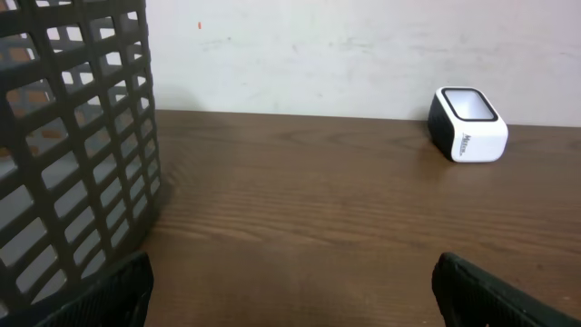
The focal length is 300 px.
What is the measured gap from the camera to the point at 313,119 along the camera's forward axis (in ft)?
1.970

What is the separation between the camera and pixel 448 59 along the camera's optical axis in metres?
0.534

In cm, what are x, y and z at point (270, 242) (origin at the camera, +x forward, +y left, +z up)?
(32.1, 2.5, -8.5)

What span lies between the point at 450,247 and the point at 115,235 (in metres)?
0.339

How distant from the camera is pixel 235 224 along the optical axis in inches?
13.43

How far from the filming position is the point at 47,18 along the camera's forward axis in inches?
6.14

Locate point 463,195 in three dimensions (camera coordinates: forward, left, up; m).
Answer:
(0.398, -0.232, -0.043)

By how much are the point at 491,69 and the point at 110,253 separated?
0.651m

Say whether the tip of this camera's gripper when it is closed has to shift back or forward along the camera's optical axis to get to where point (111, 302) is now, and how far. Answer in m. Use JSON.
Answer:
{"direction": "back", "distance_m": 0.021}

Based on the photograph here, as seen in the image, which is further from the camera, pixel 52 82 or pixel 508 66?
pixel 508 66

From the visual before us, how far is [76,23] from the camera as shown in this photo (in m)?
0.179

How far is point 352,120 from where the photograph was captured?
1.971 feet

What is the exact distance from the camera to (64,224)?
0.621 ft

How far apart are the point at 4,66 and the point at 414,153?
493 mm

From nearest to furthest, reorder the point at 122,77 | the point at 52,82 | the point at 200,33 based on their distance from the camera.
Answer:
1. the point at 52,82
2. the point at 122,77
3. the point at 200,33

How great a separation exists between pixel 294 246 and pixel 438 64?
442 mm

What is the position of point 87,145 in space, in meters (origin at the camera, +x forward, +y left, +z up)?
(0.227, 0.160, 0.014)

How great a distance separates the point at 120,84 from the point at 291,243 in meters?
0.225

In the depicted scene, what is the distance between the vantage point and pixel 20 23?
142mm

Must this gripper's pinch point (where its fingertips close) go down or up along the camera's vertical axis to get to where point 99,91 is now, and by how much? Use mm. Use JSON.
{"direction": "up", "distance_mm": 86}

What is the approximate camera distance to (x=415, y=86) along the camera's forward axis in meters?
0.565

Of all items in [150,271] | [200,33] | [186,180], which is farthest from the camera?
[200,33]

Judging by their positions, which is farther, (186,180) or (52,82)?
(186,180)

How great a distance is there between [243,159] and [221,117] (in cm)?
17.4

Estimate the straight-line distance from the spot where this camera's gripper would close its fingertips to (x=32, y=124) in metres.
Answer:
0.160

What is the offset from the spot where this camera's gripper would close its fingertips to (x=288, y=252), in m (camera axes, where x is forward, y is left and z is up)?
(0.214, 0.004, -0.058)

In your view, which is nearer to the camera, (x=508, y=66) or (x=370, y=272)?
(x=370, y=272)
